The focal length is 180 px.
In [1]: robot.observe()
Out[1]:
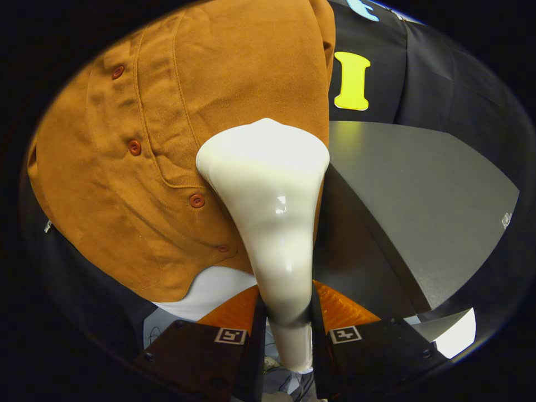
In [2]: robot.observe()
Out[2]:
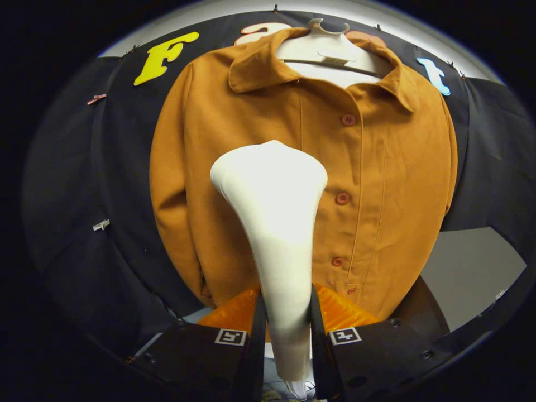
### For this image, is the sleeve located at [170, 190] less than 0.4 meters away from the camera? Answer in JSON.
{"answer": true}

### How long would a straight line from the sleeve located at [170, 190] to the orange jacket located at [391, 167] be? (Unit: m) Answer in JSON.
{"answer_m": 0.248}

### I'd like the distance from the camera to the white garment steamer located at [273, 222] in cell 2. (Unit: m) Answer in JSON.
{"answer_m": 0.111}

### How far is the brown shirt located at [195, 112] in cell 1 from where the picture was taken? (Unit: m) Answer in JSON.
{"answer_m": 0.116}

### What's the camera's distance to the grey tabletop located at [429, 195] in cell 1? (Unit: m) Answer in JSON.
{"answer_m": 0.124}

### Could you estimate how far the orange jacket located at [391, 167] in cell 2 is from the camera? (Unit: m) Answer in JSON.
{"answer_m": 0.170}

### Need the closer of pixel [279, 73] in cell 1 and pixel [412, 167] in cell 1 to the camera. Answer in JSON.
{"answer": "pixel [279, 73] in cell 1"}

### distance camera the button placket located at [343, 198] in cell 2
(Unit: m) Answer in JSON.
{"answer_m": 0.186}

